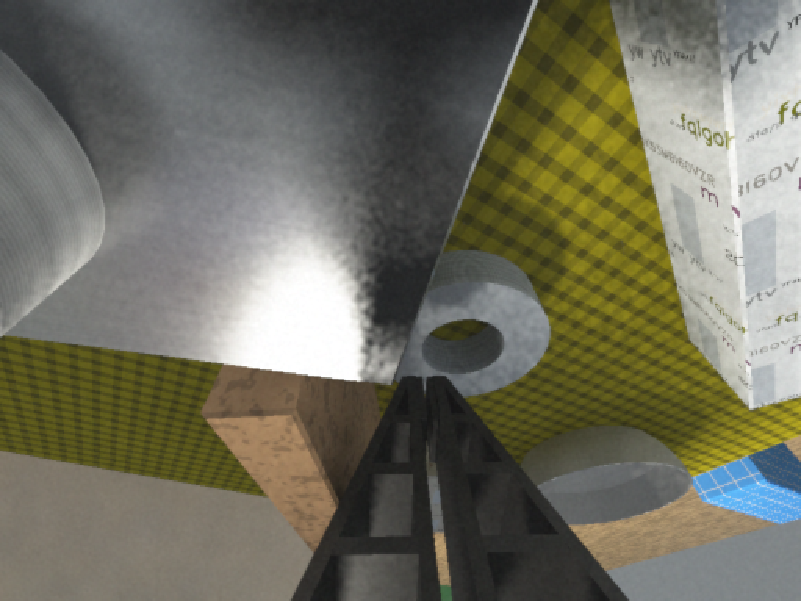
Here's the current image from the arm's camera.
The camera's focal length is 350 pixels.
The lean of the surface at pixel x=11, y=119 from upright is 0°.
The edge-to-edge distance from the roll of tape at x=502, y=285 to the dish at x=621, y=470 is 88 millimetres.
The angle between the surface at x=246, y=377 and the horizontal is 90°.
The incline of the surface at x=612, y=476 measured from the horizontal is 0°.
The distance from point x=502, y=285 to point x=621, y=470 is 211 millimetres.
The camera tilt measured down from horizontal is 49°.
